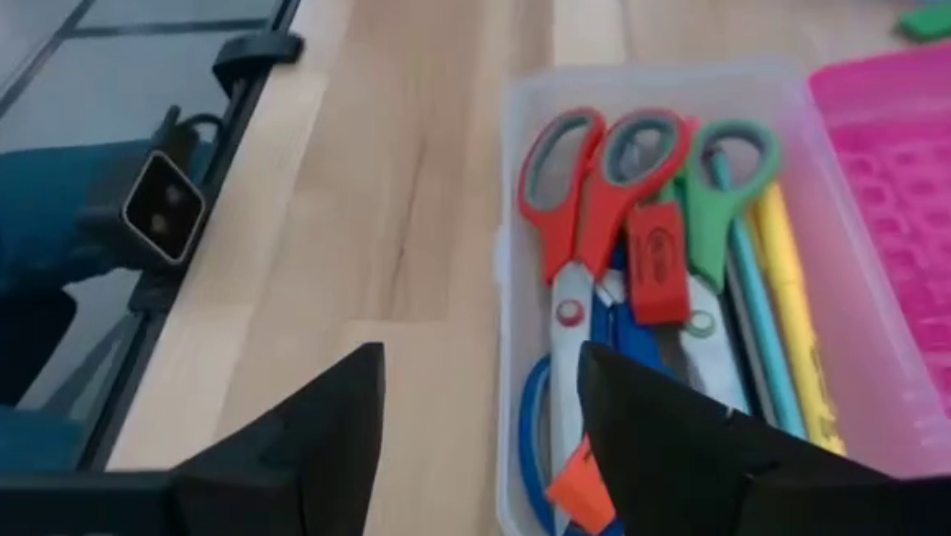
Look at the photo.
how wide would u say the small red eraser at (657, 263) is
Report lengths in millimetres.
21 millimetres
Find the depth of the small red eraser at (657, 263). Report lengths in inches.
8.2 inches
